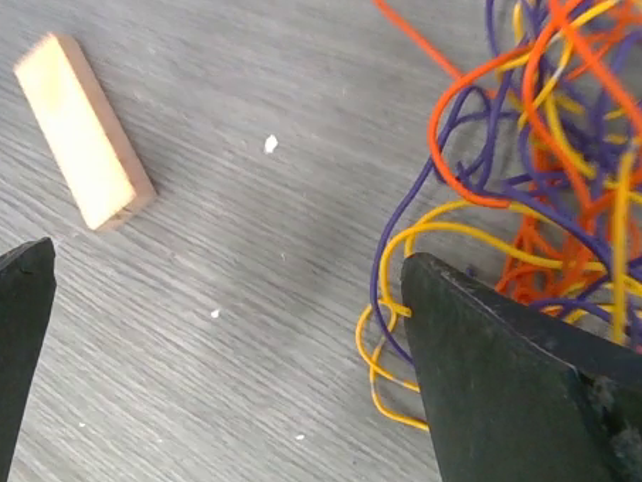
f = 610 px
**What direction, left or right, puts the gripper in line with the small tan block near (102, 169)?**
left

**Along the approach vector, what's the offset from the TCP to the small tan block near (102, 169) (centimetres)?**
6.4

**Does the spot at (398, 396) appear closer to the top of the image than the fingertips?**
no

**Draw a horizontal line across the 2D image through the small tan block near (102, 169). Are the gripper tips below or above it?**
below

